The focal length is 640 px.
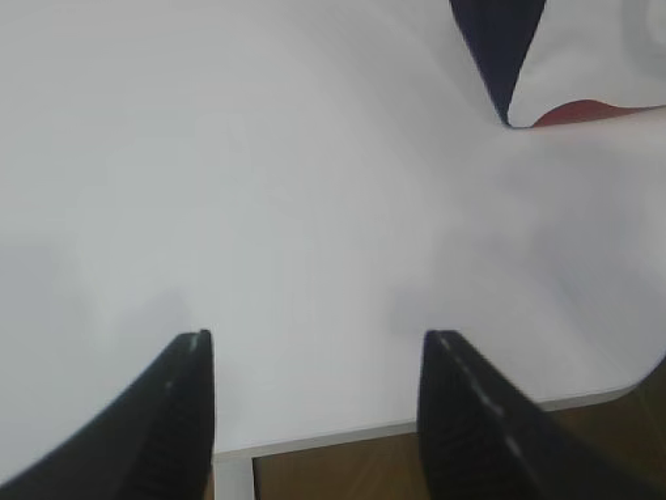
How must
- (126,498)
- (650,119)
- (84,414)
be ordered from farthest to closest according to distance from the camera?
(650,119) → (84,414) → (126,498)

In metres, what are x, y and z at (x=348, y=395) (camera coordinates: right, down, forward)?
(0.007, 0.070, 0.315)

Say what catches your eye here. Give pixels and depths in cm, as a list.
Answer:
- lunch bag (592, 21): 34.5 cm

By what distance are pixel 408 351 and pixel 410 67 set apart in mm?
221

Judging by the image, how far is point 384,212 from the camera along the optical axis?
1.243 feet

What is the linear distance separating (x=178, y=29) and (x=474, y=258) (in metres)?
0.289

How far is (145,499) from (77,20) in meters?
0.482

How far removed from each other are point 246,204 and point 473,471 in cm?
29.3

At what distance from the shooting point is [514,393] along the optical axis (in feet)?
0.339

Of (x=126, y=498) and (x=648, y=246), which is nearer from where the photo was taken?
(x=126, y=498)

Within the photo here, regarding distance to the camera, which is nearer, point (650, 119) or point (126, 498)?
point (126, 498)

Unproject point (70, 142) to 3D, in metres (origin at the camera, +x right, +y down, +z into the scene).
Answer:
(-0.172, -0.070, 0.411)

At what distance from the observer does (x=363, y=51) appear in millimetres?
465

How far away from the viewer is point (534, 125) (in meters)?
0.411

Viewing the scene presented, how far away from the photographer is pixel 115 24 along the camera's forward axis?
0.486 metres

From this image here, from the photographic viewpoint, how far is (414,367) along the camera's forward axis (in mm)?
324

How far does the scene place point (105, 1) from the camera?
0.504 m

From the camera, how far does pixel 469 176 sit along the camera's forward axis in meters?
0.396
